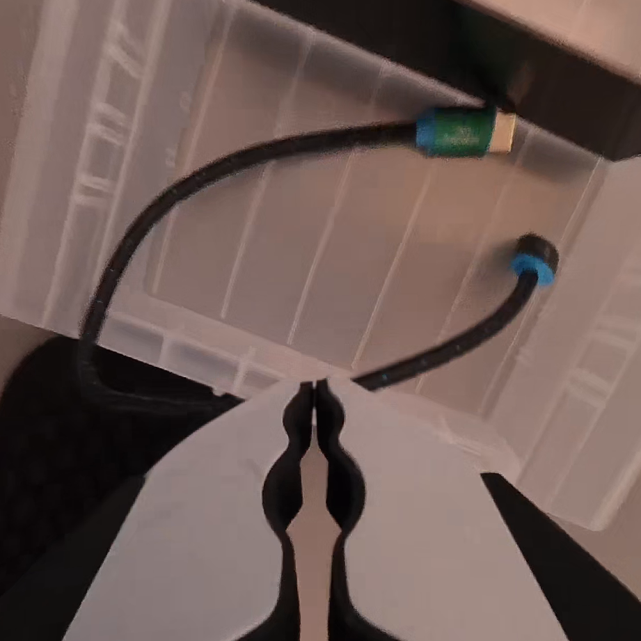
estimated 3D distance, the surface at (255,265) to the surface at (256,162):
4.4 cm.
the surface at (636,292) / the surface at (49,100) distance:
20.5 cm.
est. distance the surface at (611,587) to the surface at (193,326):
21.9 cm.
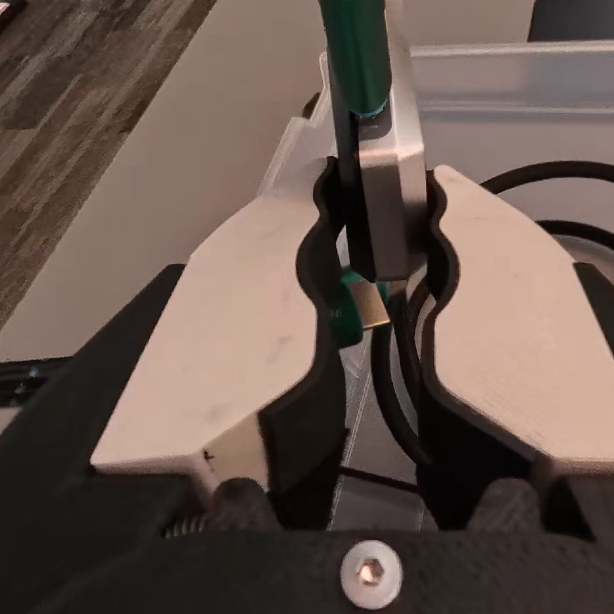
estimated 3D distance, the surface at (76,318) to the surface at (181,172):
10.6 cm.
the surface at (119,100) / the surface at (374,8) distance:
187.7 cm.
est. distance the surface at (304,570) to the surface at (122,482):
2.6 cm.
